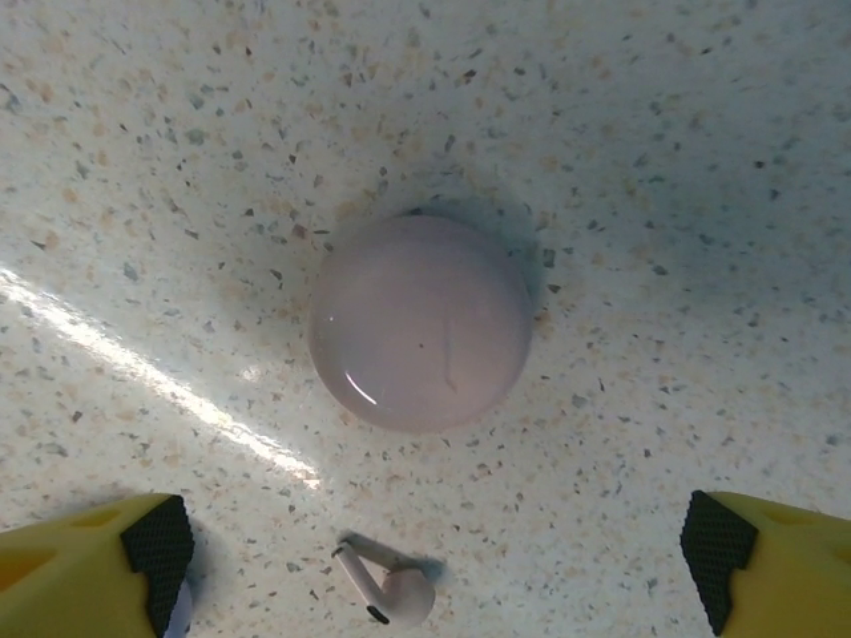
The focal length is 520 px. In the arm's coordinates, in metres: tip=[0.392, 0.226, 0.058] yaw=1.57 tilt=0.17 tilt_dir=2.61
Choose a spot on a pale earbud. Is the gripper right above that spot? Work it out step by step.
Pale earbud: at (388, 585)
Spot straight below the gripper: (423, 437)
Error right in the picture ~ -0.010 m
Error up in the picture ~ -0.056 m
Picture right, in the arm's axes = (cos(yaw), sin(yaw)) = (cos(1.57), sin(1.57)) = (0.001, 1.000)
Picture up, in the arm's axes = (-sin(yaw), cos(yaw)) = (-1.000, 0.001)
Move = error right * picture right + error up * picture up = -0.010 * (0.001, 1.000) + (-0.056) * (-1.000, 0.001) = (0.056, -0.010) m
Target = tip + move = (0.392, 0.226) + (0.056, -0.010) = (0.448, 0.216) m
Length of the move = sqrt(0.056**2 + (-0.010)**2) = 0.057 m
Lined up (within 0.02 m)? 0.057 >= 0.02, so no
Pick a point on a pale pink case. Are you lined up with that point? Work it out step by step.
Pale pink case: at (422, 323)
Spot straight below the gripper: (423, 437)
Error right in the picture ~ 0.000 m
Error up in the picture ~ 0.028 m
Picture right, in the arm's axes = (cos(yaw), sin(yaw)) = (cos(1.57), sin(1.57)) = (0.001, 1.000)
Picture up, in the arm's axes = (-sin(yaw), cos(yaw)) = (-1.000, 0.001)
Move = error right * picture right + error up * picture up = 0.000 * (0.001, 1.000) + 0.028 * (-1.000, 0.001) = (-0.028, 0.000) m
Target = tip + move = (0.392, 0.226) + (-0.028, 0.000) = (0.364, 0.226) m
Length of the move = sqrt((-0.028)**2 + 0.000**2) = 0.028 m
Lined up (within 0.02 m)? 0.028 >= 0.02, so no
